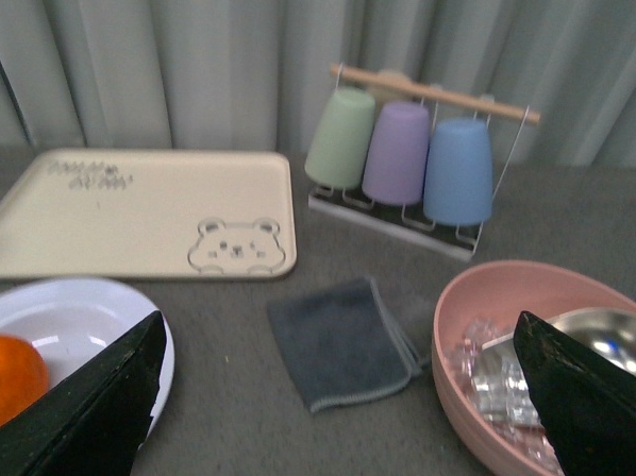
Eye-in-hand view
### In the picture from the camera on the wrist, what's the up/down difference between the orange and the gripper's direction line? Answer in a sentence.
In the end effector frame, the vertical misalignment between the approach axis and the orange is 17.9 cm down.

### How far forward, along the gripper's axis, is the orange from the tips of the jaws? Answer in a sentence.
To be level with the orange, the gripper must still advance 13.8 cm.

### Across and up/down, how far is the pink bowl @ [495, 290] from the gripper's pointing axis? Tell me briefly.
Go 18.1 cm right and 18.5 cm down.

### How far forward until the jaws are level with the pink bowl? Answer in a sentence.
Projected onto the approach axis, the distance from the fingertips to the pink bowl comes to 24.3 cm.

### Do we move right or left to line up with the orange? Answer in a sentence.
Horizontally, the orange is offset from the gripper to the left.

